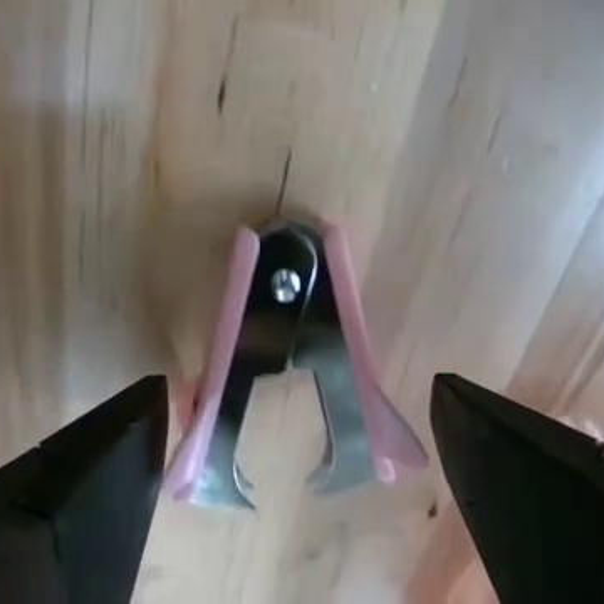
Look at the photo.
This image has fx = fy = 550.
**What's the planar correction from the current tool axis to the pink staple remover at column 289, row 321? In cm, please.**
left: 0.5 / up: 1.6

